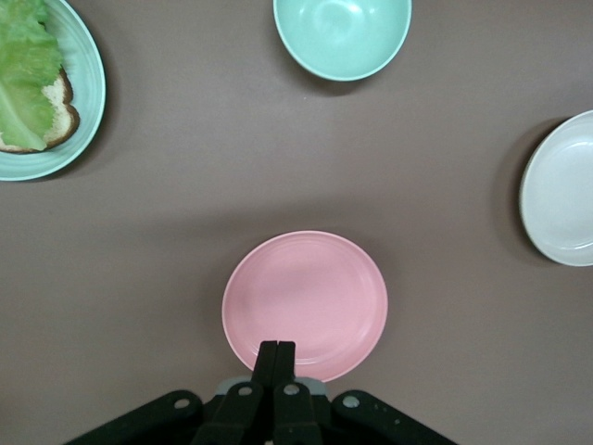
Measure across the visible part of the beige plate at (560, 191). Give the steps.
Actual size ≈ 17.0 cm
Edge pixels: (555, 128), (555, 261)
Size in pixels = 261 − 128 = 133 px
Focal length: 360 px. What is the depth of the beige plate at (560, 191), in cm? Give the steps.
Distance from the camera = focal length × actual size / size in pixels = 360 × 17.0 / 133 = 46.0 cm
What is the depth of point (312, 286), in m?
0.443
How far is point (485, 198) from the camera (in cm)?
45.3
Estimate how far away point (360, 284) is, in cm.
44.1
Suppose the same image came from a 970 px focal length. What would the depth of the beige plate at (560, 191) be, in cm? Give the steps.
Distance from the camera = focal length × actual size / size in pixels = 970 × 17.0 / 133 = 124.0 cm
